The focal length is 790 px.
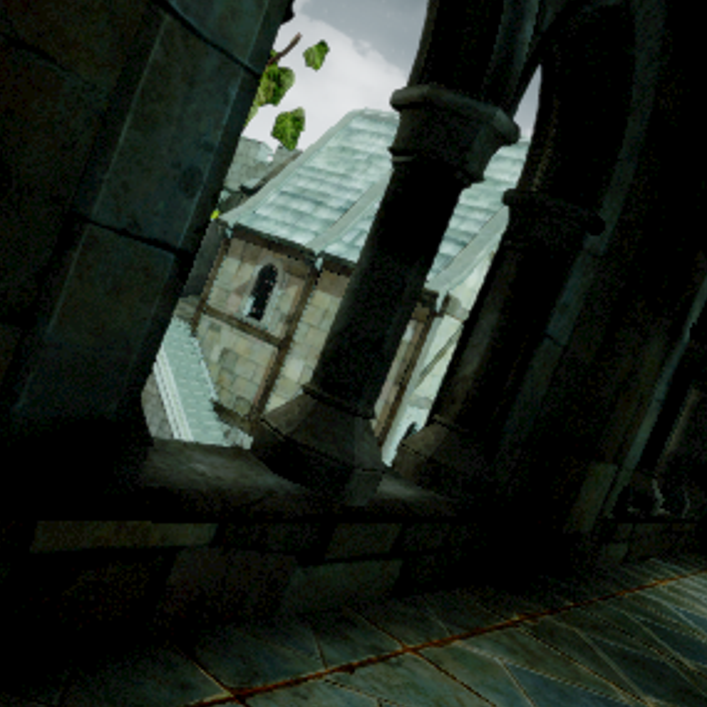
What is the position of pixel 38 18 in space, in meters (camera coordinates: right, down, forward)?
(-0.47, -0.50, 1.11)

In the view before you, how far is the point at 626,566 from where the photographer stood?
569 centimetres

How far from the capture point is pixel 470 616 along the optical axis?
122 inches

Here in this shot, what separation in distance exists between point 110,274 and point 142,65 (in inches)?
14.3

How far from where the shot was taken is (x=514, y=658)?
9.34ft

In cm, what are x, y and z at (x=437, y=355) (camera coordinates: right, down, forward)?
(221, 0, 2342)

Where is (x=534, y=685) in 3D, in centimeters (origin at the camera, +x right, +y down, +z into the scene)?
(54, 104, 267)

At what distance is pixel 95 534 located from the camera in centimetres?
158

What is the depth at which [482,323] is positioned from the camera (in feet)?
10.5

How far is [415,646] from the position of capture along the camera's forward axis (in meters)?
2.55

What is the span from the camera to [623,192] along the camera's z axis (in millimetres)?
3310

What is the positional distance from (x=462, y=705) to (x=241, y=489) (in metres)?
0.89

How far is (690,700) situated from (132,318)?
9.17 feet

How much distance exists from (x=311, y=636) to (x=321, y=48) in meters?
1.66

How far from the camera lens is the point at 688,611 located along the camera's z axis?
5030 millimetres

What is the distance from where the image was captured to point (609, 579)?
4.99m
